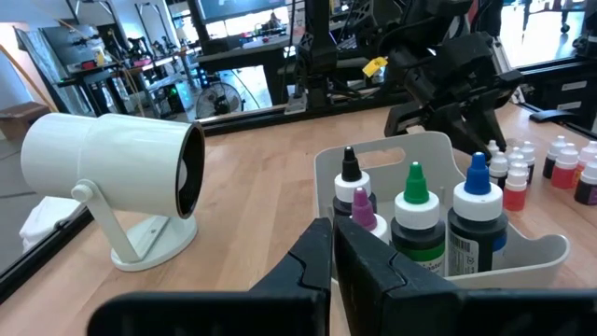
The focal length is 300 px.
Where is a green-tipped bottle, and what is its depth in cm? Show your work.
Location: (417, 224)
Opposite edges: (395, 218), (439, 219)
Apparent size = √((439 − 395)² + (219 − 218)²) = 44 px
Real size ≈ 2.8 cm
Distance from the camera = focal length × real size / apparent size = 300 × 2.8 / 44 = 19.1 cm
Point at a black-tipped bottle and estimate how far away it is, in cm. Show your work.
Location: (353, 178)
Opposite edges: (335, 181), (369, 181)
Apparent size = 369 − 335 = 34 px
Real size ≈ 2.6 cm
Distance from the camera = focal length × real size / apparent size = 300 × 2.6 / 34 = 22.9 cm
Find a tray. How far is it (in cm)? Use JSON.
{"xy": [535, 257], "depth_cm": 18.6}
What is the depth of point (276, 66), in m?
1.107
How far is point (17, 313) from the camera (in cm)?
31.7
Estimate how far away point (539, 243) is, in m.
0.184
